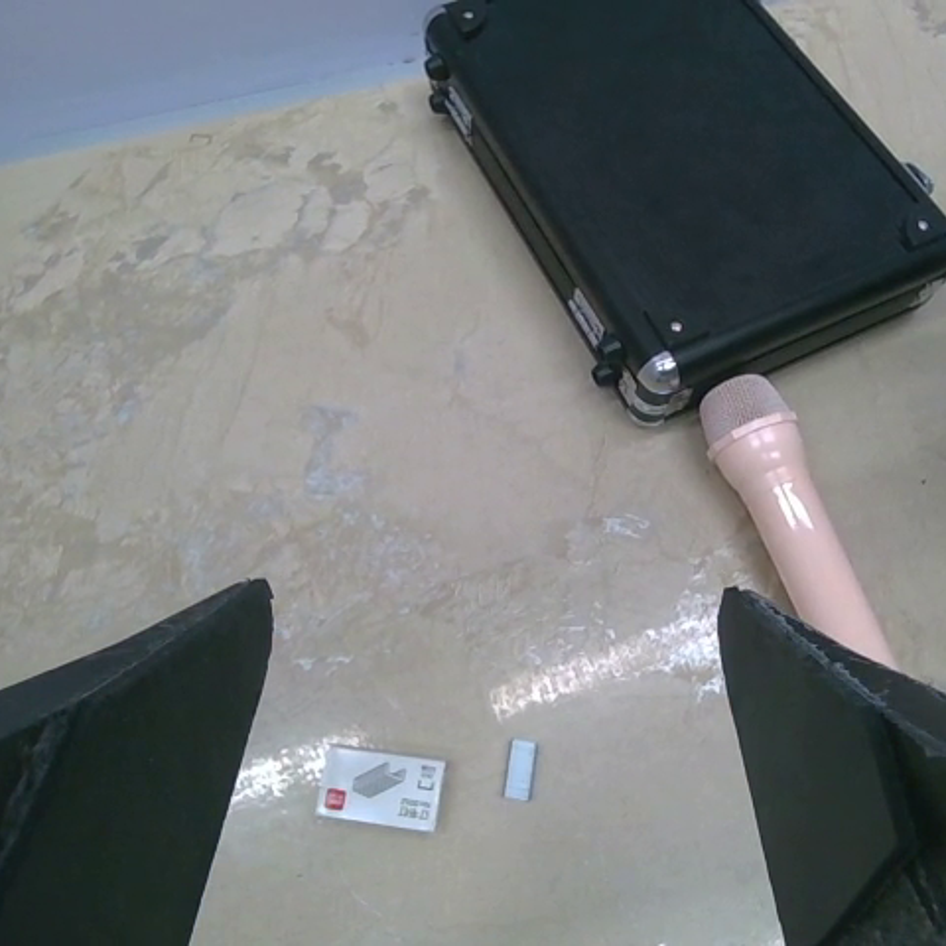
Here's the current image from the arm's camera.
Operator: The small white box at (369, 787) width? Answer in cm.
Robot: 2.9 cm.
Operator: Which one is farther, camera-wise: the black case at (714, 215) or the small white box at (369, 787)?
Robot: The black case.
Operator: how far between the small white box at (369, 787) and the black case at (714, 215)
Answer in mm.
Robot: 336 mm.
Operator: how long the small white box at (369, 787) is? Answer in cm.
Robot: 5.1 cm.
